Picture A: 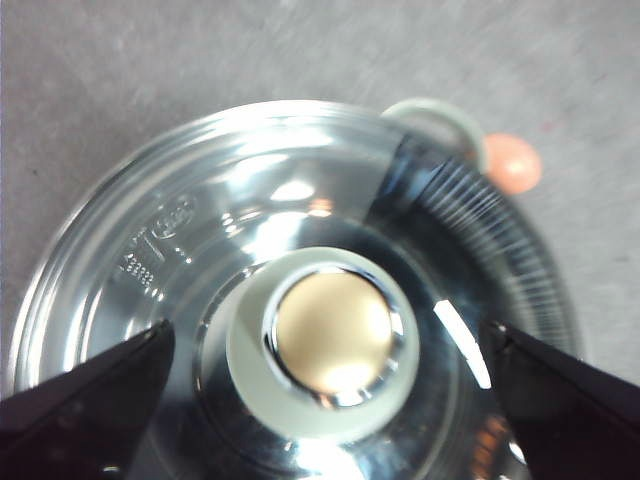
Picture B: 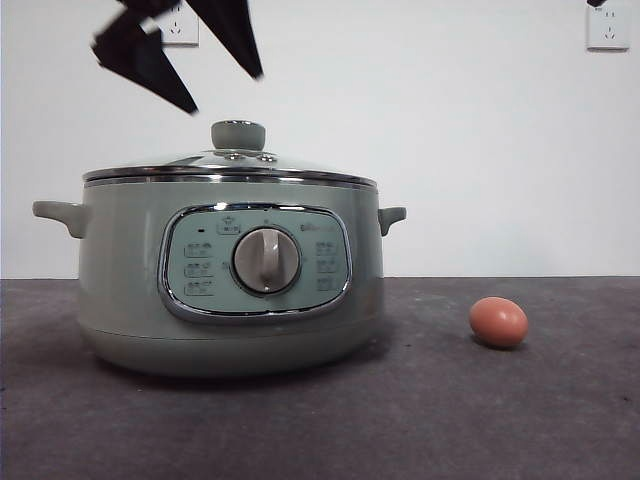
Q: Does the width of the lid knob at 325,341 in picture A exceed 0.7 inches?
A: Yes.
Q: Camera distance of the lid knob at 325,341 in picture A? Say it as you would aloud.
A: Six inches.
